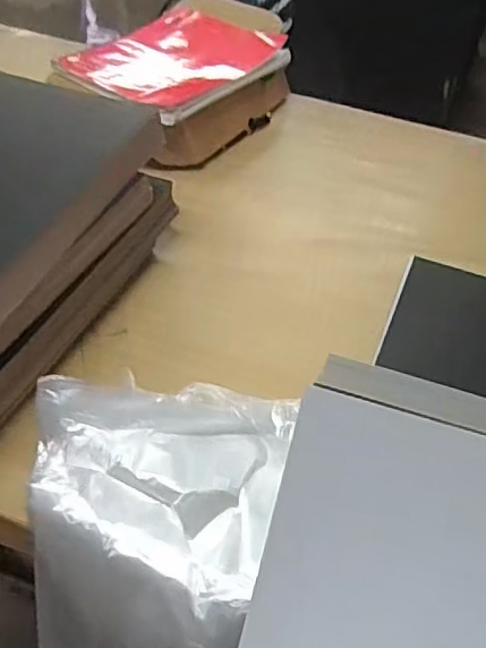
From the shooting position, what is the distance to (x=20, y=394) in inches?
22.84

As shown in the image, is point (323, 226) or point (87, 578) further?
point (323, 226)

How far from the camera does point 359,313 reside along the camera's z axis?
705mm

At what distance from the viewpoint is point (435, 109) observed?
8.603 ft

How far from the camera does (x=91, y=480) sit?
0.496 meters

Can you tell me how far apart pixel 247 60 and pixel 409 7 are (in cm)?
173.6

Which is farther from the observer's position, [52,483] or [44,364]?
[44,364]

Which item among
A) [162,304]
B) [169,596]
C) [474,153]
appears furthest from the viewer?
[474,153]

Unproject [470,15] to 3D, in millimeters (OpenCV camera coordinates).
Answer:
(832, -1122, 2435)

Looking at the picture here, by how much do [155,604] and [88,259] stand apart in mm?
324

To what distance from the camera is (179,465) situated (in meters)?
0.518

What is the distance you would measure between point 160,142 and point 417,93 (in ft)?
6.992

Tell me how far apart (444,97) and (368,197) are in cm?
193.3

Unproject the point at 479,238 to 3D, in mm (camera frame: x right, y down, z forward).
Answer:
(307, -110, 843)

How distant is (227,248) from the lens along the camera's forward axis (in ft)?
2.642

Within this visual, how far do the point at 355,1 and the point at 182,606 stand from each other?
2544 millimetres

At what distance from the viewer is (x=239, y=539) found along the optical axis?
495mm

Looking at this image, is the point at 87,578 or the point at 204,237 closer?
the point at 87,578

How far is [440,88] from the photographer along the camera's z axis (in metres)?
2.580

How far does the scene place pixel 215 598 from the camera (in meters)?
0.457

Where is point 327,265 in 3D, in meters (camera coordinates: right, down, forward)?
(0.102, -0.069, 0.781)

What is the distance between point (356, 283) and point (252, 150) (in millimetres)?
334

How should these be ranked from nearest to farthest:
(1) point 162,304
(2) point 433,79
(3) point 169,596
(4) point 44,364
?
(3) point 169,596 → (4) point 44,364 → (1) point 162,304 → (2) point 433,79
